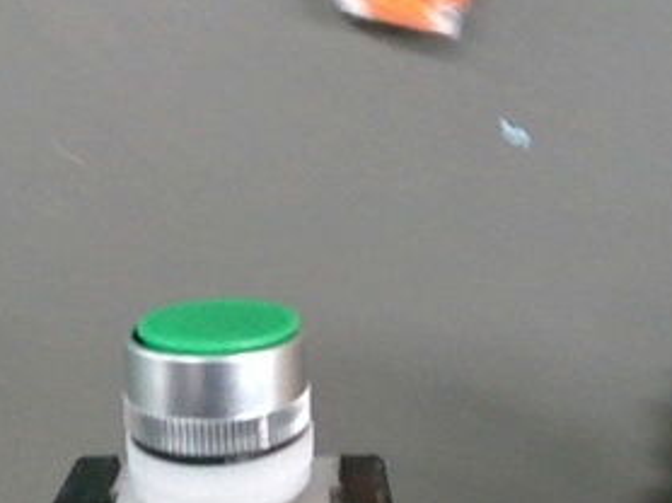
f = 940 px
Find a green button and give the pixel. (216, 344)
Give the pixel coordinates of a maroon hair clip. No maroon hair clip in view.
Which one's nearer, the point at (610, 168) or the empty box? Empty box not visible.
